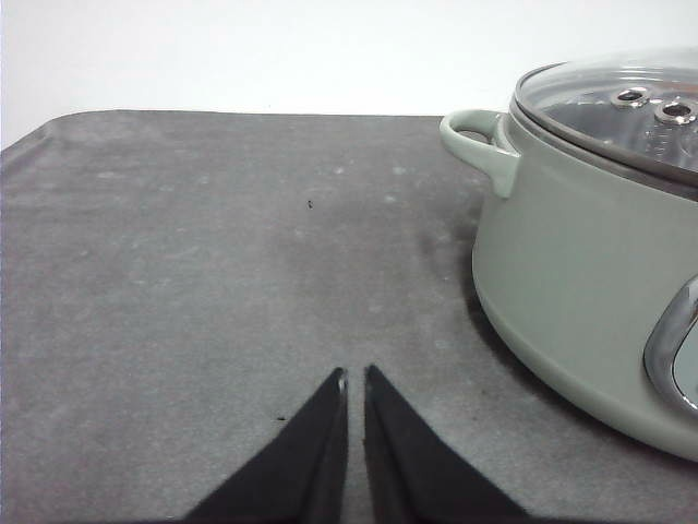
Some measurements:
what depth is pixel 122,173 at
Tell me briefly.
Pixel 122,173 is at a depth of 51 cm.

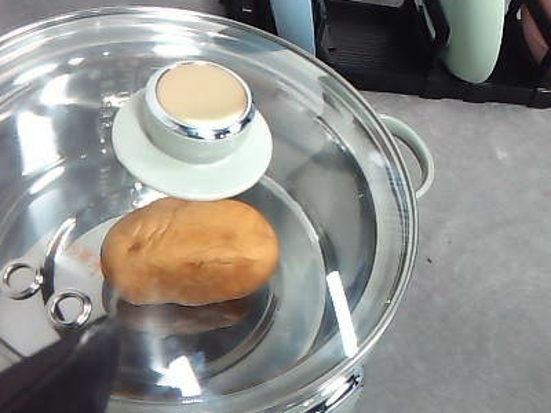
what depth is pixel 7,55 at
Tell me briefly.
Pixel 7,55 is at a depth of 34 cm.

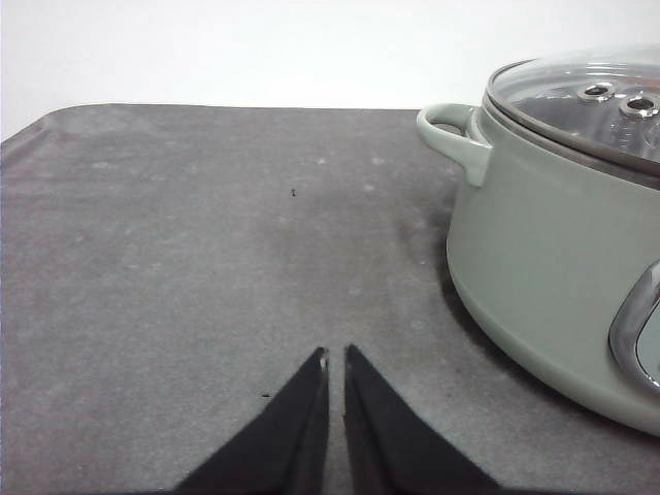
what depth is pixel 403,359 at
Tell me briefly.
Pixel 403,359 is at a depth of 29 cm.

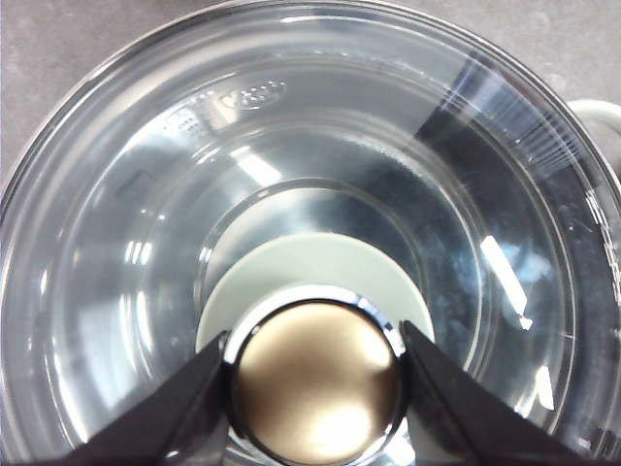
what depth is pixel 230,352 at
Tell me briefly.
Pixel 230,352 is at a depth of 11 cm.

